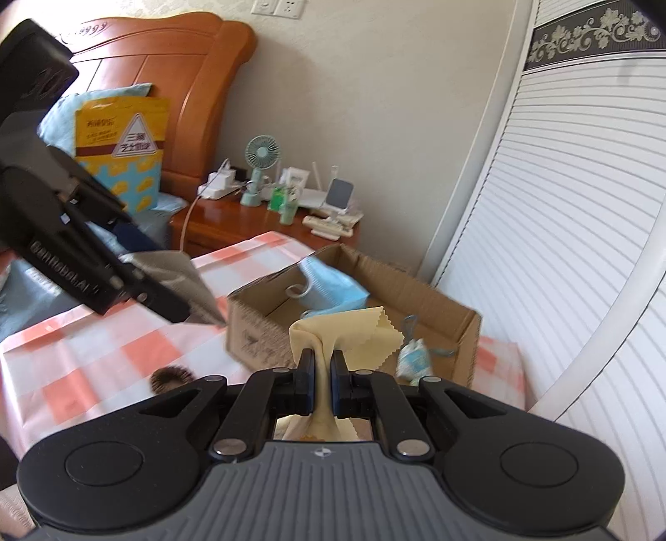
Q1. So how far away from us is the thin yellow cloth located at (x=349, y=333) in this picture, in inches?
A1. 5.7 inches

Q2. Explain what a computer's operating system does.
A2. It manages the computer's hardware and lets other programs run on it.

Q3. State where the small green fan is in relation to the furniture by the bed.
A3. The small green fan is on top of the wooden nightstand beside the bed.

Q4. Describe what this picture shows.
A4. A black robot gripper holds up a yellow cloth in front of an open cardboard box on a checked bed, with a second robot arm at the left and a nightstand behind.

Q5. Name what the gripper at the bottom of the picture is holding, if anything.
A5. A thin yellow cloth

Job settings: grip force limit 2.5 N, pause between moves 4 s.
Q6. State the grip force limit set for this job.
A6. 2.5 N

